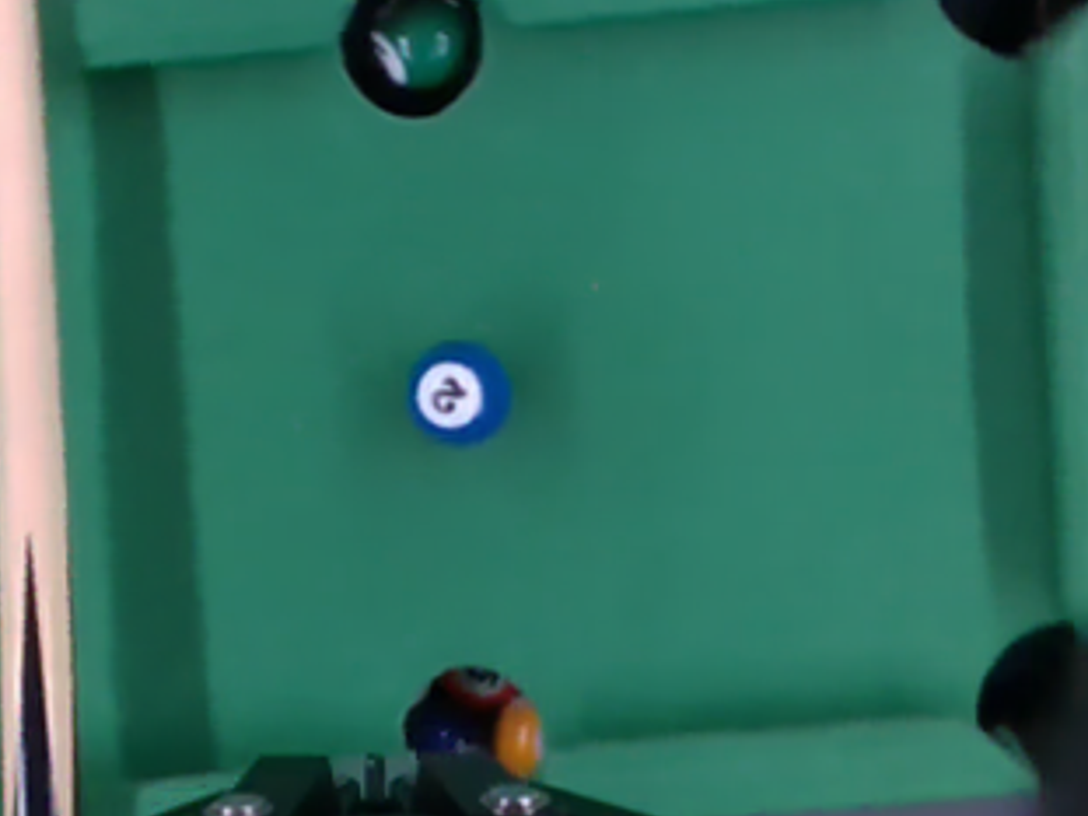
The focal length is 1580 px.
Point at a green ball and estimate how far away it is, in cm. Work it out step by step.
Location: (418, 36)
Endpoints: (372, 43), (467, 43)
Span in pixels = 467 - 372 = 95 px
Actual span ≈ 2.2 cm
Distance = focal length · actual span / span in pixels = 1580 · 2.2 / 95 = 36.6 cm
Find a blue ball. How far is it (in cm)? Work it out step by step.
Location: (456, 393)
Endpoints: (460, 344), (460, 443)
Span in pixels = 443 - 344 = 99 px
Actual span ≈ 2.3 cm
Distance = focal length · actual span / span in pixels = 1580 · 2.3 / 99 = 36.7 cm
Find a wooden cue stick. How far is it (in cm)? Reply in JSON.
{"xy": [12, 113], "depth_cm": 34.1}
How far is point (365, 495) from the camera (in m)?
0.388
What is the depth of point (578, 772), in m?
0.383
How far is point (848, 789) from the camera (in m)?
0.372
